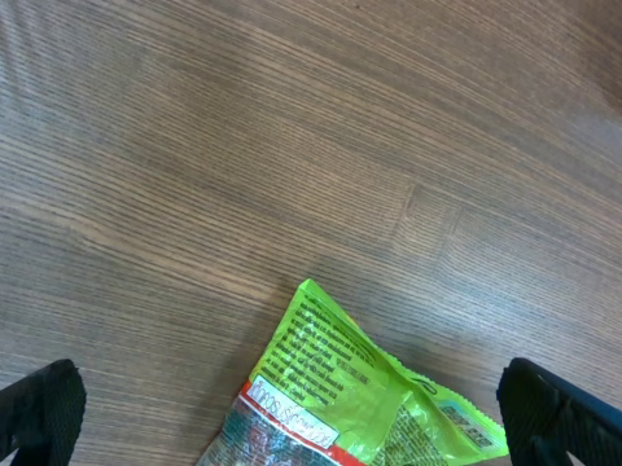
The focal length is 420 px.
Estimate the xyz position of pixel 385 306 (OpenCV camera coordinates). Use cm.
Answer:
(4.4, 4.4, 25.5)

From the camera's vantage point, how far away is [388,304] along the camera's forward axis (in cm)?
25.5

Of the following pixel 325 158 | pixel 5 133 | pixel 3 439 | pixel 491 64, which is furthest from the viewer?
pixel 491 64

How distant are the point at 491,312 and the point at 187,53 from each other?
0.792ft

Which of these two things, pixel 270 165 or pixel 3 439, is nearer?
pixel 3 439

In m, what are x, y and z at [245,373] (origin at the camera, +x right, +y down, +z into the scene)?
(-0.036, 0.077, 0.230)

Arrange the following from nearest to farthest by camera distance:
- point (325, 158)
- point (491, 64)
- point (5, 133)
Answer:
point (5, 133), point (325, 158), point (491, 64)

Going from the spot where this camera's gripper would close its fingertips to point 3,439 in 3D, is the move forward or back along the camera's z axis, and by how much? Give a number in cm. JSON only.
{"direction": "back", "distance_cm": 2.7}

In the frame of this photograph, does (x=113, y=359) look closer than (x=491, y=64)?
Yes

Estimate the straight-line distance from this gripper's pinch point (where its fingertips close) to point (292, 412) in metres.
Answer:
0.126

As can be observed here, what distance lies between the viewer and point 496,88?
26.8cm

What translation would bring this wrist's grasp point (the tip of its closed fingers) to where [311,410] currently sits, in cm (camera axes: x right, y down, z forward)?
(0.5, 5.5, 11.3)

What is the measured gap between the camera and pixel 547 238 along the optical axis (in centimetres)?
29.1

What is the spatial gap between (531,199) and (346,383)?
177mm

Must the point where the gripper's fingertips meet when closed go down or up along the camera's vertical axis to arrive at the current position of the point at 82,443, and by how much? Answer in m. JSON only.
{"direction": "down", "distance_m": 0.072}

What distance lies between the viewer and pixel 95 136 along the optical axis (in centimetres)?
19.7

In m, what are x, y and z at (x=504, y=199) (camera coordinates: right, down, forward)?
(0.125, -0.021, 0.277)

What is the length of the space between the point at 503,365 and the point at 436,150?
15.3 cm

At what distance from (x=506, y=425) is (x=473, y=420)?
0.143m

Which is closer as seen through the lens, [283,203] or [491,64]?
[283,203]

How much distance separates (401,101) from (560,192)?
13.4 centimetres

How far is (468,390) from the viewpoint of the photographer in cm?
28.0

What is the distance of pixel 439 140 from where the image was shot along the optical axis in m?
0.258

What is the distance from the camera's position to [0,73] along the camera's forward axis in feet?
0.600

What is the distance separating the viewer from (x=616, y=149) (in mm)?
304

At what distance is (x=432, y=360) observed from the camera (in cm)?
26.9

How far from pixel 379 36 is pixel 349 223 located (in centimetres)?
10.7
